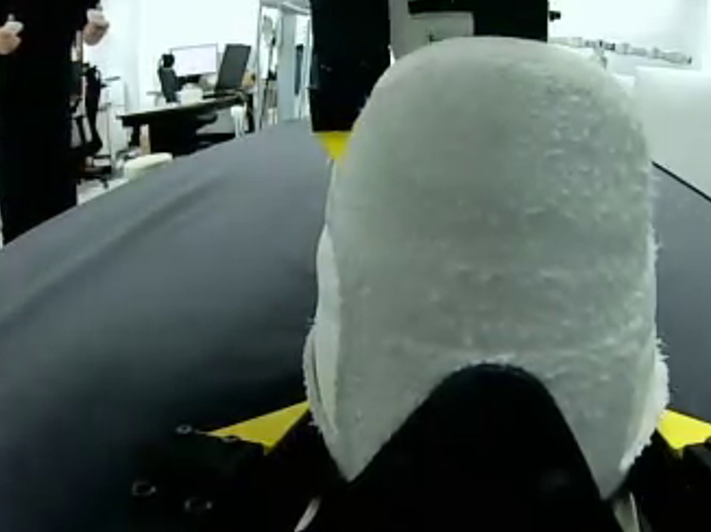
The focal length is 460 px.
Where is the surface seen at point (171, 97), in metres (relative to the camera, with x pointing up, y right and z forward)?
(1.615, -1.943, 4.152)

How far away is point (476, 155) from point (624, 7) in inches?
190.39

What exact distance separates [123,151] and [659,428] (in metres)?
5.632

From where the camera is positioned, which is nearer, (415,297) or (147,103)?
(415,297)

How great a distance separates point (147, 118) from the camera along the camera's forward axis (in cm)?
170.5

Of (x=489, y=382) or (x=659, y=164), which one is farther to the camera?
(x=659, y=164)

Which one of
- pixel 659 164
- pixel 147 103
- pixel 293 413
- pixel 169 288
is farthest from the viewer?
pixel 147 103

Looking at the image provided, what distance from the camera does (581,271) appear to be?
61 mm

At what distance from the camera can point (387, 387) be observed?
74mm

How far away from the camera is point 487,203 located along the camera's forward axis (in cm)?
6.2

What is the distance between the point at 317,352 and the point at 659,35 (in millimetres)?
4916

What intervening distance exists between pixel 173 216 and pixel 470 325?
1.165ft

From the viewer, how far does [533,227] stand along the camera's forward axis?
0.061 m

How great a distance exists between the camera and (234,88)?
219.1 centimetres

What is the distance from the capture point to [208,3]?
4636mm

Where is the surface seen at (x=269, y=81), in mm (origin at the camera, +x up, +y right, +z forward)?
(891, -465, 2131)

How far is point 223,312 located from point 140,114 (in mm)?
1803

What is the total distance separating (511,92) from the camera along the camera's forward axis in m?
0.060

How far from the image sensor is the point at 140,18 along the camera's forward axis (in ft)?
15.630

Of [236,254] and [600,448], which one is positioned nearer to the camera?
[600,448]

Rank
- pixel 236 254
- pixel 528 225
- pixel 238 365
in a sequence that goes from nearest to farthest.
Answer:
1. pixel 528 225
2. pixel 238 365
3. pixel 236 254

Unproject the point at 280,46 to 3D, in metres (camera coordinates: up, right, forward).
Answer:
(0.997, -0.398, 1.955)

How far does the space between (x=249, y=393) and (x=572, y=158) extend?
148mm
